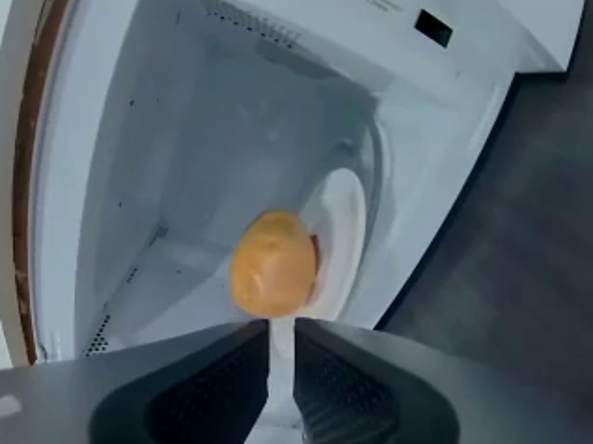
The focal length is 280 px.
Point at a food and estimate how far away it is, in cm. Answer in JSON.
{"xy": [273, 263], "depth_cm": 19.1}
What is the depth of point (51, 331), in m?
0.158
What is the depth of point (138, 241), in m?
0.337
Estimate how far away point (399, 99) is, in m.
0.194
